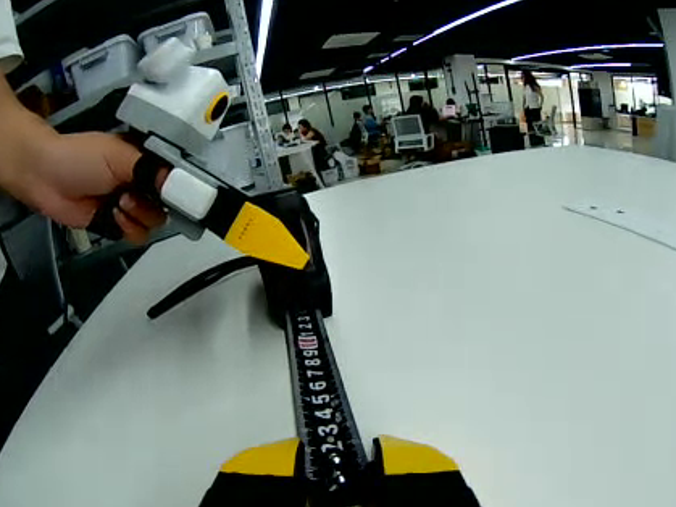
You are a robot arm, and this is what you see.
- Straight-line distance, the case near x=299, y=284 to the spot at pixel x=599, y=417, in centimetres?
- about 18.3 cm
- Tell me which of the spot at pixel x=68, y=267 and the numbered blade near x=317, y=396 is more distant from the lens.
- the spot at pixel x=68, y=267
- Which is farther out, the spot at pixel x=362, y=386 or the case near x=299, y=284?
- the case near x=299, y=284
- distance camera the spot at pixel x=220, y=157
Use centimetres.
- about 123.6 cm
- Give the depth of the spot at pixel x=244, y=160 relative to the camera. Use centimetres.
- about 125.7 cm
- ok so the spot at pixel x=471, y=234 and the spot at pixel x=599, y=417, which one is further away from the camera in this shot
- the spot at pixel x=471, y=234
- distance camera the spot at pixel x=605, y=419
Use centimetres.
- about 9.6 cm
